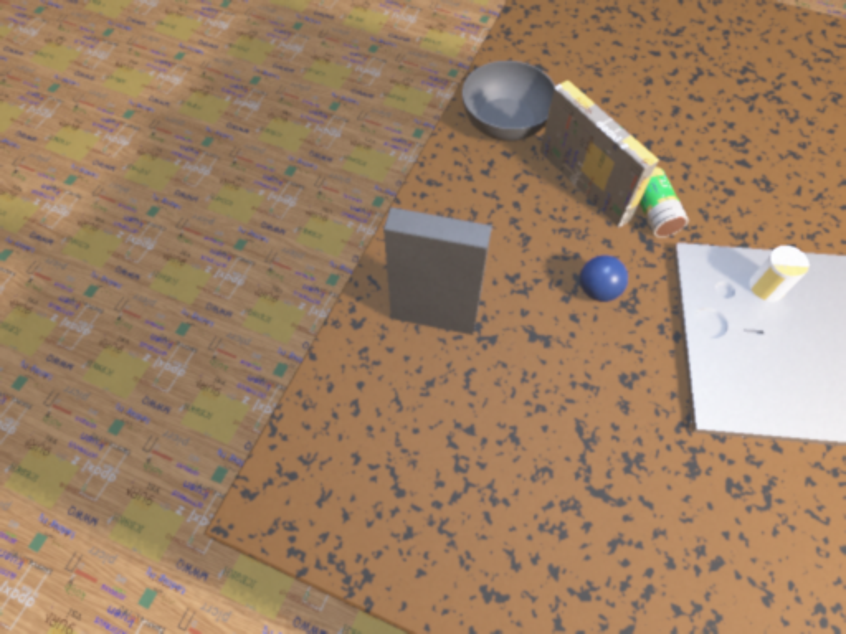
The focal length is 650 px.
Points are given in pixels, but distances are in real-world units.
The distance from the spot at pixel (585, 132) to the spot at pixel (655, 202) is 95 millimetres.
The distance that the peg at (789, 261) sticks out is 43 millimetres.
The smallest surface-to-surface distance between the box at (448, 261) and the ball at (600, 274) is 96 millimetres.
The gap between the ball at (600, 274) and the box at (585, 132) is 56 millimetres.
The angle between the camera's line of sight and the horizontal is 62°.
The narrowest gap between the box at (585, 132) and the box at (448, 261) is 175 millimetres.
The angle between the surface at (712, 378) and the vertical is 90°.
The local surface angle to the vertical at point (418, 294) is 0°.
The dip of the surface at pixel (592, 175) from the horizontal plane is 90°.
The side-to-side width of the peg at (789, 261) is 31 millimetres.
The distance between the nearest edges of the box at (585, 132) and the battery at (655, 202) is 10 millimetres.
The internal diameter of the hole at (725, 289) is 18 millimetres.
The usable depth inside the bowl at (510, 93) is 34 millimetres.
